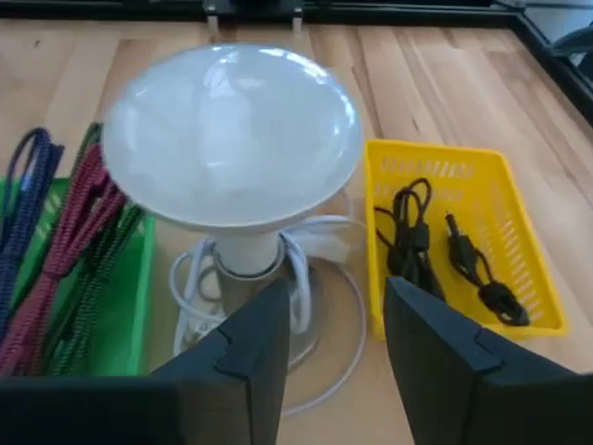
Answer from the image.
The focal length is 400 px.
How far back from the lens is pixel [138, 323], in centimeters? 20.7 cm
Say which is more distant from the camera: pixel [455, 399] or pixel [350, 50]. pixel [350, 50]
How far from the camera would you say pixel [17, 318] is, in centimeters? 21.1 cm
